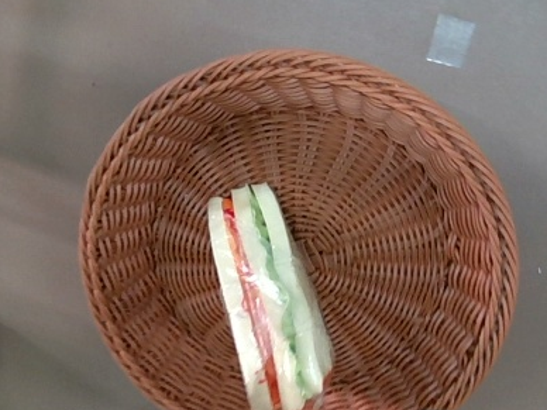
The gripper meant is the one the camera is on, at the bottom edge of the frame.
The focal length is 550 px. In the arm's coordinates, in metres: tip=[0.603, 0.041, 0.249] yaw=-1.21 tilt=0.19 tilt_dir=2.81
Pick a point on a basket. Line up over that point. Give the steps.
Basket: at (395, 205)
Spot straight below the gripper: (316, 192)
Error right in the image ~ 0.055 m
Error up in the image ~ -0.009 m
Image right, in the arm's axes = (cos(yaw), sin(yaw)) = (cos(-1.21), sin(-1.21)) = (0.353, -0.936)
Image up, in the arm's axes = (-sin(yaw), cos(yaw)) = (0.936, 0.353)
Move = error right * image right + error up * image up = 0.055 * (0.353, -0.936) + (-0.009) * (0.936, 0.353) = (0.011, -0.055) m
Target = tip + move = (0.603, 0.041) + (0.011, -0.055) = (0.614, -0.014) m
Length of the move = sqrt(0.011**2 + (-0.055)**2) = 0.056 m
Already lined up (within 0.02 m)? 0.056 >= 0.02, so no
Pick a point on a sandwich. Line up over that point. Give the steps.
Sandwich: at (282, 343)
Spot straight below the gripper: (316, 192)
Error right in the image ~ -0.013 m
Error up in the image ~ -0.068 m
Image right, in the arm's axes = (cos(yaw), sin(yaw)) = (cos(-1.21), sin(-1.21)) = (0.353, -0.936)
Image up, in the arm's axes = (-sin(yaw), cos(yaw)) = (0.936, 0.353)
Move = error right * image right + error up * image up = -0.013 * (0.353, -0.936) + (-0.068) * (0.936, 0.353) = (-0.068, -0.012) m
Target = tip + move = (0.603, 0.041) + (-0.068, -0.012) = (0.535, 0.029) m
Length of the move = sqrt((-0.068)**2 + (-0.012)**2) = 0.069 m
Already lined up (within 0.02 m)? 0.069 >= 0.02, so no
